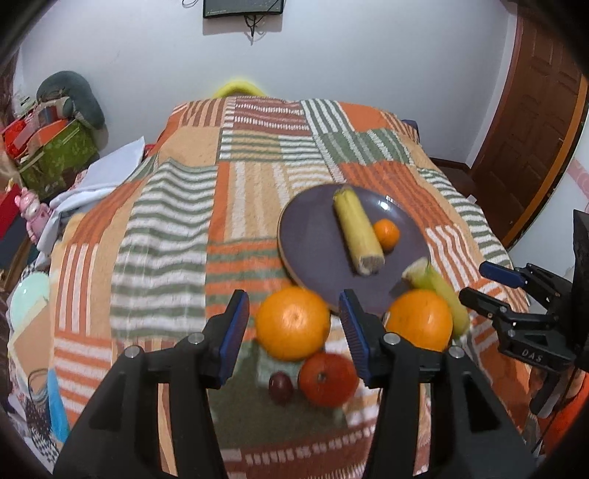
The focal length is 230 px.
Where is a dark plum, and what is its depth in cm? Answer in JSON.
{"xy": [282, 387], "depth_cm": 15.1}
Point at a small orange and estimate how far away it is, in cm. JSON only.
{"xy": [386, 233], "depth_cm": 25.2}
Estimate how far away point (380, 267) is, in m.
0.236
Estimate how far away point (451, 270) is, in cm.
26.4
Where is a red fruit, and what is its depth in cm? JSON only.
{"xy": [327, 380], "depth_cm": 13.9}
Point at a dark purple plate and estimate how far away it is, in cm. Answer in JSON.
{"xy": [312, 240], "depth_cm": 26.1}
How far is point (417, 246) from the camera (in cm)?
26.9
